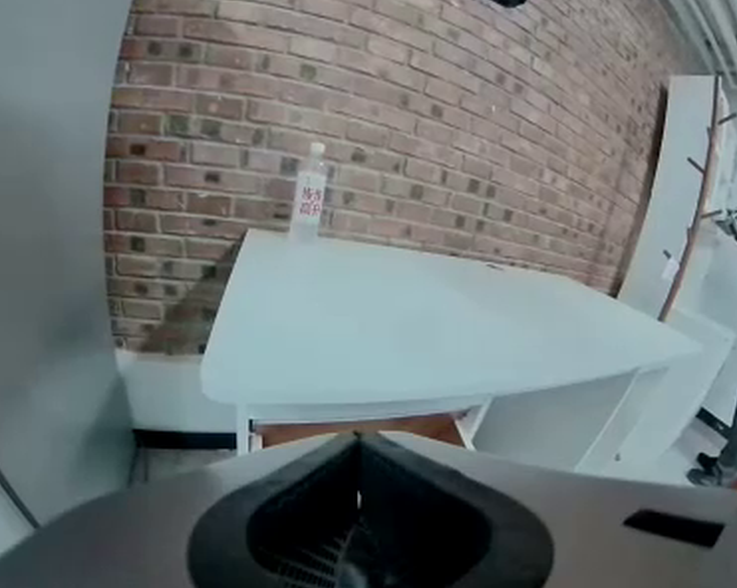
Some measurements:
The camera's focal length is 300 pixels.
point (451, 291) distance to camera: 565mm.
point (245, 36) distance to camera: 515mm.
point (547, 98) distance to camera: 828mm.
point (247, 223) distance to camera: 687mm.
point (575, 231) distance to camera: 1107mm.
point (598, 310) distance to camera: 711mm.
